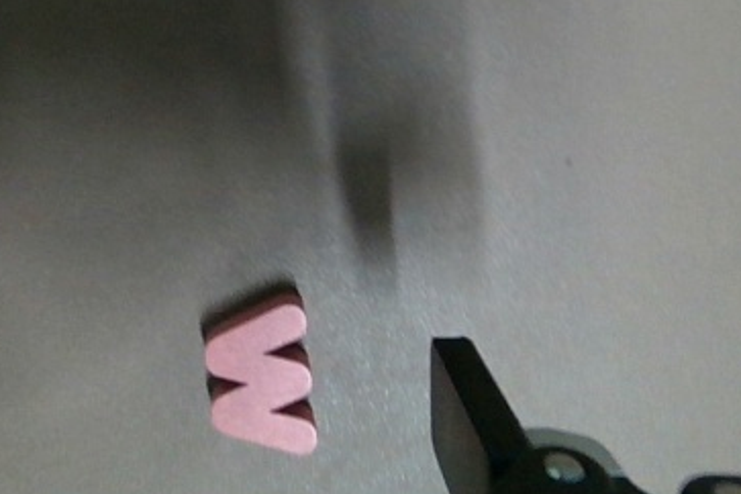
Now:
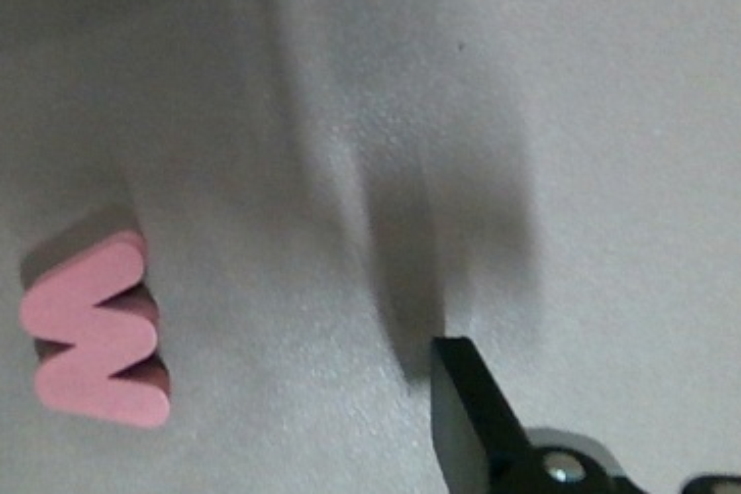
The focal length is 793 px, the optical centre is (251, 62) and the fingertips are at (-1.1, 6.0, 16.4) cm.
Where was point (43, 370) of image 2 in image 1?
[219, 402]
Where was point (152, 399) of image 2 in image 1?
[303, 431]
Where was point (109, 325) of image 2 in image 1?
[275, 370]
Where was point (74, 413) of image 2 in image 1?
[240, 438]
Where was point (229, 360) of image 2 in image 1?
[363, 404]
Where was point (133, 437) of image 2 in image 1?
[285, 462]
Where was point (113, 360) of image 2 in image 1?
[275, 398]
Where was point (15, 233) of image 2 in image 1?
[199, 290]
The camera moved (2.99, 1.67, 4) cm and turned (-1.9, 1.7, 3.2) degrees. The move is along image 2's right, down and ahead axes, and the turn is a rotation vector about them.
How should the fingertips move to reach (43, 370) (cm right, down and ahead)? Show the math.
In image 1: (219, 402)
Lens distortion: small
Without the rotation = (219, 402) rotated by (1.9, -1.7, -3.2) degrees = (214, 374)
Disparity in x = 214 − 43 = 171 px
Pixels from centre = 214 − 251 = -37 px
Depth = (focal length × move right − pixels from centre × move ahead) ÷ disparity = (793 × 2.99 − (-37) × 4) ÷ 171 = (2371.07 − (-148)) ÷ 171 = 2519.07 ÷ 171 = 14.7 cm
Right of the camera = (x − centre x) × depth ÷ focal length = (43 − 251) × 14.7 ÷ 793 = -3.9 cm
Down from the camera = (y − centre y) × depth ÷ focal length = (370 − 62) × 14.7 ÷ 793 = 5.7 cm
From the fingertips = (right, down, depth) − fingertips = (-3.9, 5.7, 14.7) − (-1.1, 6.0, 16.4) = (-2.8, -0.3, -1.7) cm
Would closing now pinch that exact spot? maybe
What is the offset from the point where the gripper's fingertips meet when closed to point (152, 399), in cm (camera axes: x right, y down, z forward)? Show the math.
In image 1: (303, 431)
Lens distortion: small
Without the rotation = (303, 431) rotated by (1.9, -1.7, -3.2) degrees = (298, 396)
Disparity in x = 298 − 152 = 146 px
Pixels from centre = 298 − 251 = 47 px
Depth = (focal length × move right − pixels from centre × move ahead) ÷ disparity = (793 × 2.99 − 47 × 4) ÷ 146 = (2371.07 − 188) ÷ 146 = 2183.07 ÷ 146 = 15.0 cm
Right of the camera = (x − centre x) × depth ÷ focal length = (152 − 251) × 15.0 ÷ 793 = -1.9 cm
Down from the camera = (y − centre y) × depth ÷ focal length = (399 − 62) × 15.0 ÷ 793 = 6.4 cm
From the fingertips = (right, down, depth) − fingertips = (-1.9, 6.4, 15.0) − (-1.1, 6.0, 16.4) = (-0.8, 0.4, -1.4) cm
Would closing now pinch that exact spot? yes
